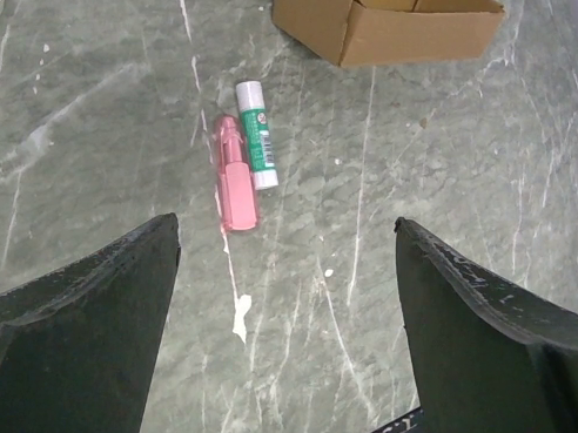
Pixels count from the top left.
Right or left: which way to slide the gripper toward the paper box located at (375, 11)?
right
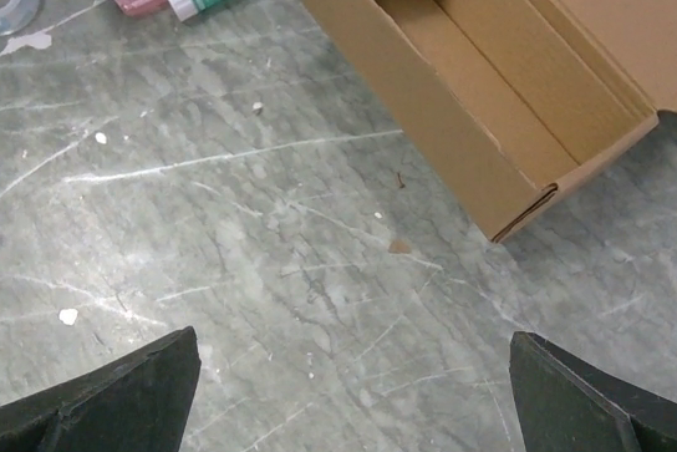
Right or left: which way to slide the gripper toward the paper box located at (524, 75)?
right
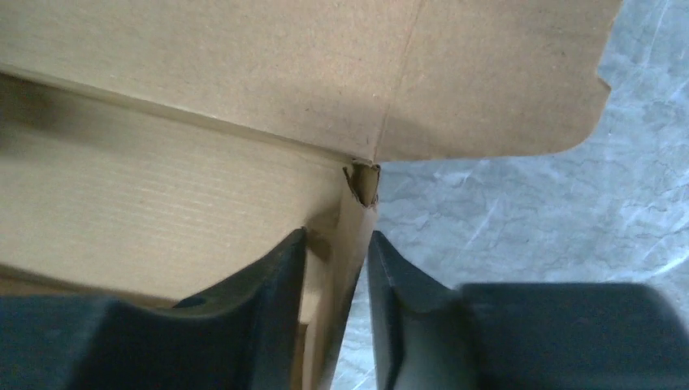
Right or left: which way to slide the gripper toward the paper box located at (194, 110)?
left
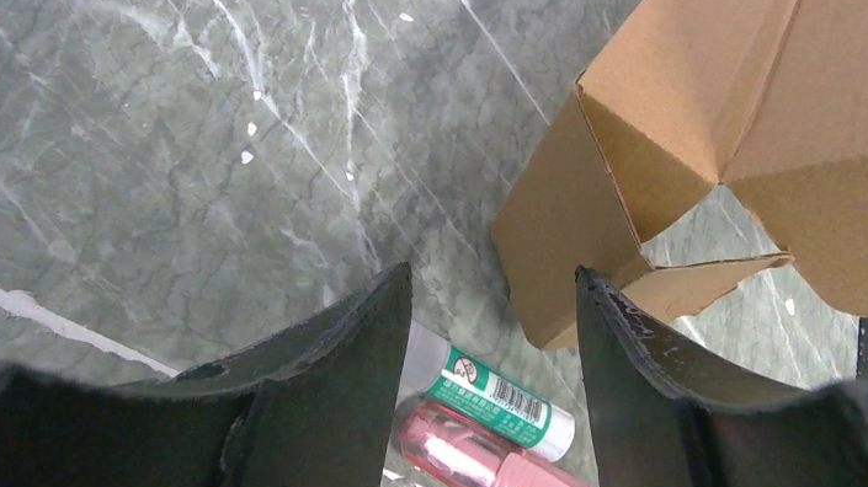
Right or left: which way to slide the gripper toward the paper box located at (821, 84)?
right
